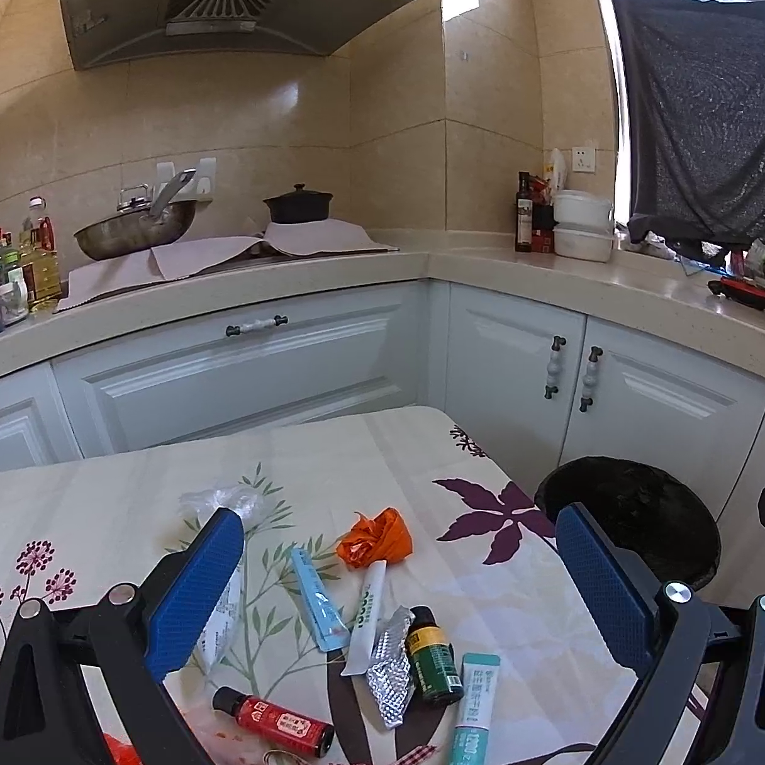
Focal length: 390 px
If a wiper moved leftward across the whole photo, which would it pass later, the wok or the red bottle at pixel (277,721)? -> The wok
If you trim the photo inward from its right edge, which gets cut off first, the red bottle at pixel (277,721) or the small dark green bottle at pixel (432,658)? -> The small dark green bottle
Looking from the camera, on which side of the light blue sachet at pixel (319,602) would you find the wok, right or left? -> Left
